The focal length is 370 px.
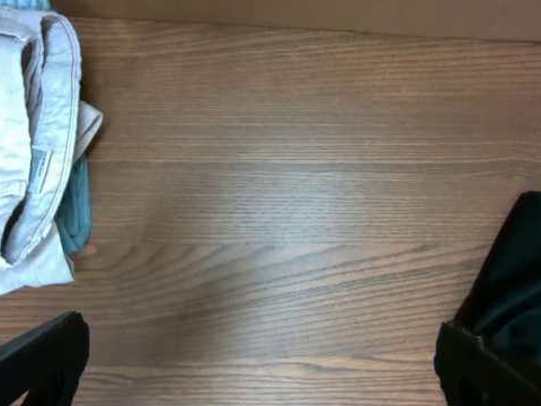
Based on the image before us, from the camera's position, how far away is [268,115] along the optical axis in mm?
420

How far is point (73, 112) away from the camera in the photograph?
0.314 m

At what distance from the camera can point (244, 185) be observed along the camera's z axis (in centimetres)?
40.6

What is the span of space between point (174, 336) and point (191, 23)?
350mm

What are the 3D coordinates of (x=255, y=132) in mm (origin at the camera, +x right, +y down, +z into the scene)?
(-17, -80, 415)

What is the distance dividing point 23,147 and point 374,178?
34.9cm

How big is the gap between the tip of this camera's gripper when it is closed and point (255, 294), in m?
0.306

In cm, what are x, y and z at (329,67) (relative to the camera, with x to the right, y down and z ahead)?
(7.0, -16.2, 43.6)

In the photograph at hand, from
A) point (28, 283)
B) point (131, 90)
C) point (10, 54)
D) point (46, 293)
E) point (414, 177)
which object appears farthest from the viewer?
point (414, 177)

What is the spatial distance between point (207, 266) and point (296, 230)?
10.5cm

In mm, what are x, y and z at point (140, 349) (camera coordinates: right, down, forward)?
(-134, 150, 372)

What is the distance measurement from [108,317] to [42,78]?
23.8 centimetres

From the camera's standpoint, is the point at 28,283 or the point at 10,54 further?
the point at 28,283

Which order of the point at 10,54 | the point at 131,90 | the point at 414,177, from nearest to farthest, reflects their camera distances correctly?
the point at 10,54 → the point at 131,90 → the point at 414,177

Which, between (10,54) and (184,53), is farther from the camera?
(184,53)

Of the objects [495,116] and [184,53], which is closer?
[184,53]

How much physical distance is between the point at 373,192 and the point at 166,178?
234mm

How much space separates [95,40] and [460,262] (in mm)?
488

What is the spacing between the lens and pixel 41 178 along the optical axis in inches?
11.50

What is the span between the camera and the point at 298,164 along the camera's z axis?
16.41 inches

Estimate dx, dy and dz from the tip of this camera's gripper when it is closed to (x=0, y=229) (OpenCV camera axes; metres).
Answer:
(-0.194, -0.015, 0.166)

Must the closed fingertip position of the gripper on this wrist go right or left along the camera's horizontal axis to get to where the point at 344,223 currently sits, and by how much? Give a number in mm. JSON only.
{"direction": "right", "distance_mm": 85}

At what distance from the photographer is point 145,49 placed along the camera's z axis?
412 mm

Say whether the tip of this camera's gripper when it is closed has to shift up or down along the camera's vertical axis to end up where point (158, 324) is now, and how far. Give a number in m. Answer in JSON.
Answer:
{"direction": "down", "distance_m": 0.092}

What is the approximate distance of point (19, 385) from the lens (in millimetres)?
69

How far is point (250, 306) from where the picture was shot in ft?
1.283

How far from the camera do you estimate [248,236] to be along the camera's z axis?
1.313ft
